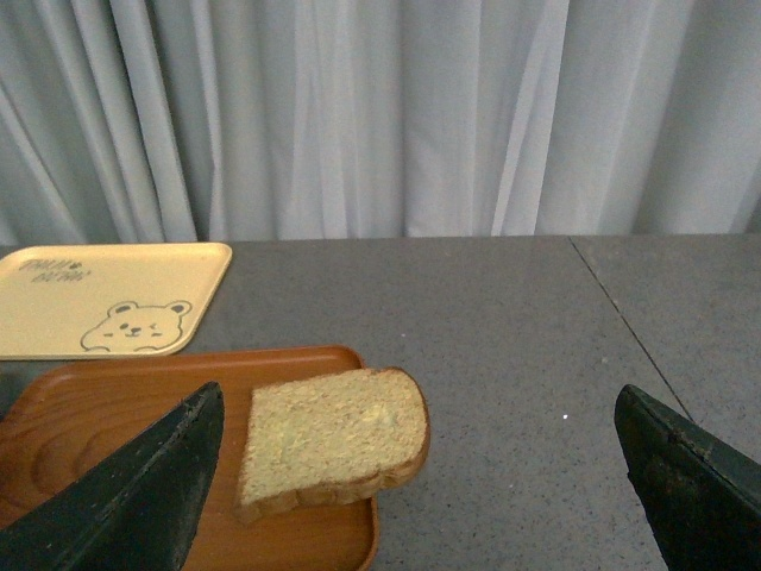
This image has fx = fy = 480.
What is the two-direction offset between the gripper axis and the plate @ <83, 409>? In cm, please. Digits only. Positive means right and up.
-27.5, -23.2
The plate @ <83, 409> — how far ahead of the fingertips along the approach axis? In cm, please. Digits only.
23.3
